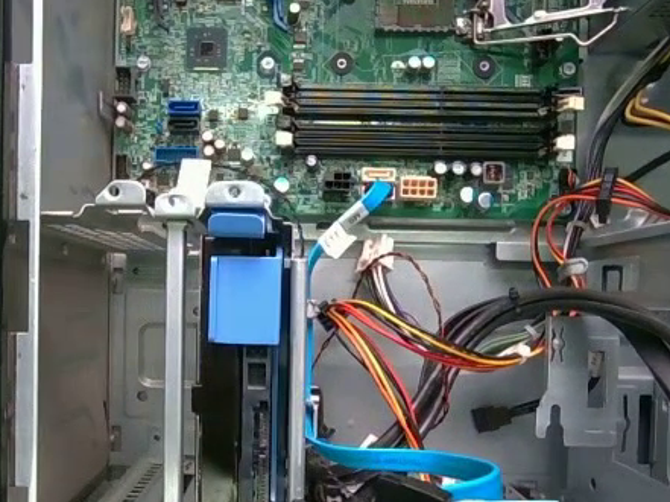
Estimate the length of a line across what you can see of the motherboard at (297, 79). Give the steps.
Actual size ≈ 24.3 cm
Opposite edges: (116, 79), (578, 79)
Size in pixels = 578 - 116 = 462 px
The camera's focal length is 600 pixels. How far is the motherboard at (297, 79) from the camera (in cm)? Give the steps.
Depth = focal length · actual size / size in pixels = 600 · 24.3 / 462 = 31.6 cm
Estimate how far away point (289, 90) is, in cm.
30.2
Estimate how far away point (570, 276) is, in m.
0.294
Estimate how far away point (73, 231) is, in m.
0.235
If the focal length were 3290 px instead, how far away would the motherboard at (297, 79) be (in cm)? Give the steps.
Depth = focal length · actual size / size in pixels = 3290 · 24.3 / 462 = 173.0 cm
